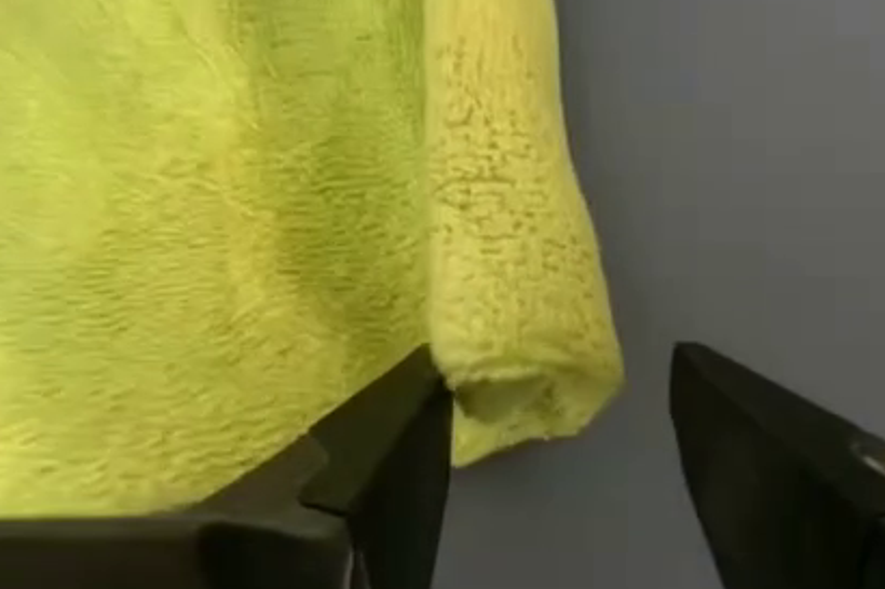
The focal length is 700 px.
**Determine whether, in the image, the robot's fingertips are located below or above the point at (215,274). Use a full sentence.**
The robot's fingertips appear below the point at (215,274) in the image.

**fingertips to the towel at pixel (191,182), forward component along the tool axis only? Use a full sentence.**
The approach depth from the fingertips to the towel at pixel (191,182) is about 4.6 cm.

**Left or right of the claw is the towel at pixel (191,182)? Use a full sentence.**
Horizontally, the towel at pixel (191,182) is offset from the gripper to the left.

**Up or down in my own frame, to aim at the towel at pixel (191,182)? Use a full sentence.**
Aiming the end effector at the towel at pixel (191,182) requires, in the camera image, a move up.

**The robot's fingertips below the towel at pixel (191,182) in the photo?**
Yes.

